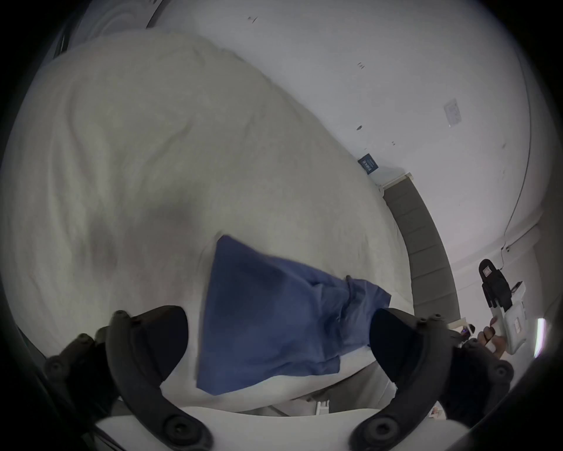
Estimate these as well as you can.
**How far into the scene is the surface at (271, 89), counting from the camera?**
~0.551 meters.

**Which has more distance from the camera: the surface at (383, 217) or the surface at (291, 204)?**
The surface at (383, 217).

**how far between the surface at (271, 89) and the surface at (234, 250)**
~0.710 meters.

